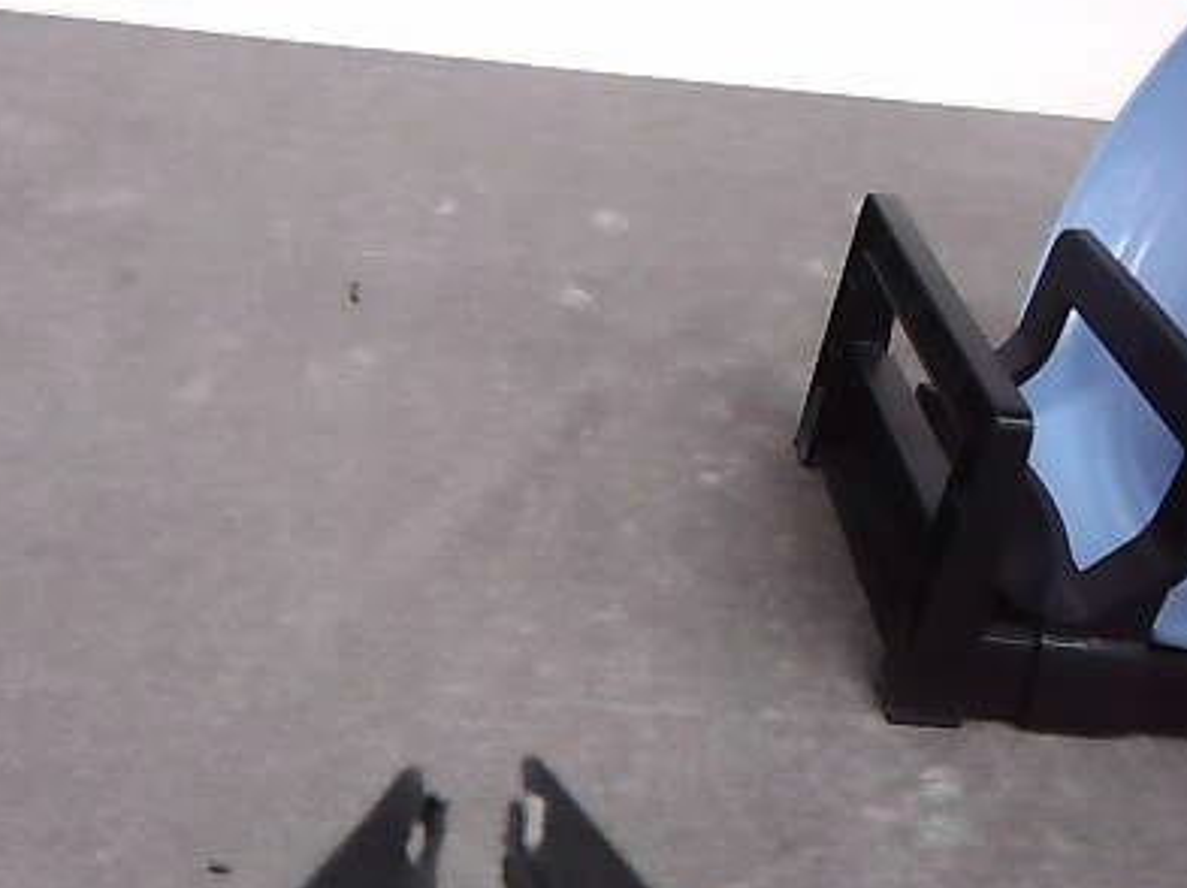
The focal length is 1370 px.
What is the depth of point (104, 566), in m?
0.33
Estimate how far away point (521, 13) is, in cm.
69.5
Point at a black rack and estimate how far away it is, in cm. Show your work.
Pixel: (995, 626)
Edge pixels: (1088, 731), (1123, 273)
Span in the image = √((1123 − 1088)² + (731 − 273)²) = 459 px
Real span ≈ 11.1 cm
Depth = focal length × real span ÷ span in the image = 1370 × 11.1 ÷ 459 = 33.1 cm
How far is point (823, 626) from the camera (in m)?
0.34
